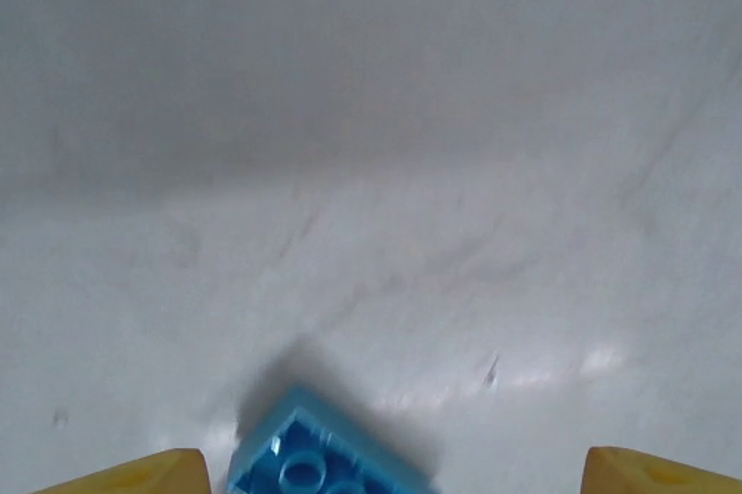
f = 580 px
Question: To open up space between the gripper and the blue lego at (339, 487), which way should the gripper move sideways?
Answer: Right

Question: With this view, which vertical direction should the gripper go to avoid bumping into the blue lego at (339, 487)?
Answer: Up

